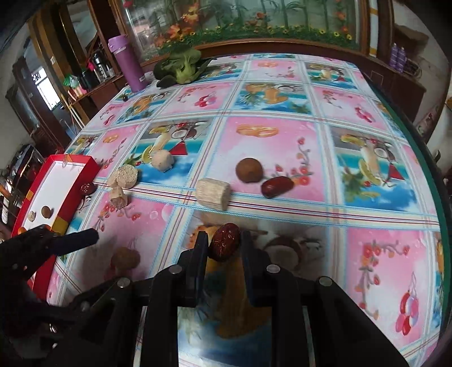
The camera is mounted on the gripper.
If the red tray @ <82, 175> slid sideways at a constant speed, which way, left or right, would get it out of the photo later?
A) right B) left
A) right
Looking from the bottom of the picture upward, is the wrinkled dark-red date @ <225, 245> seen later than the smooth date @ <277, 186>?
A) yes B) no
B) no
